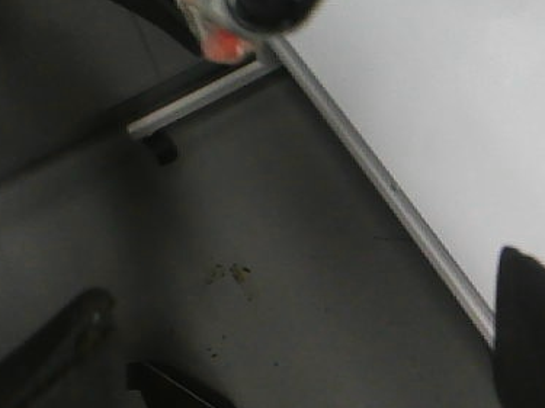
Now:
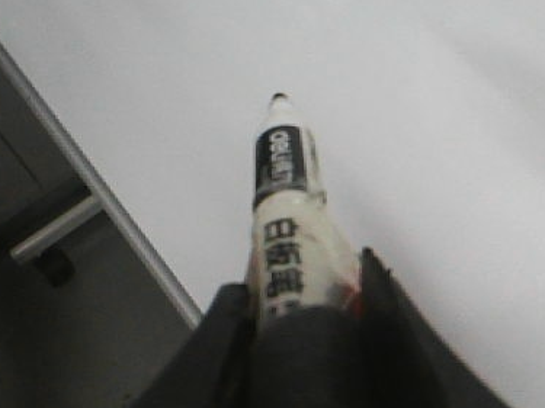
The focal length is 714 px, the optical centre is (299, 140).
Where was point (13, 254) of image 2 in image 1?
[129, 130]
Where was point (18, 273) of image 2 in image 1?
[129, 148]
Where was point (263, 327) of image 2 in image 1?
on the gripper
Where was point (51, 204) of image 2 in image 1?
[166, 90]
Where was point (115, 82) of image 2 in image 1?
out of view
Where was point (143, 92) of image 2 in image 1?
out of view
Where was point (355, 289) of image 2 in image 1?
on the gripper
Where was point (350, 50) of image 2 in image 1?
out of view
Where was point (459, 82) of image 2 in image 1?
out of view
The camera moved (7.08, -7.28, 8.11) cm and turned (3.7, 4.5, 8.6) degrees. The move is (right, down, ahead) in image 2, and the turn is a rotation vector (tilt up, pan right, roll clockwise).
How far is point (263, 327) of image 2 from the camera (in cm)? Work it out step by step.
Same point in image 1: it moves with the camera, so can't triangulate
Depth ≈ 9.8 cm
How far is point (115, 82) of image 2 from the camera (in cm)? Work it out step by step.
Same point in image 1: out of view, so can't triangulate
Depth ≈ 48.0 cm
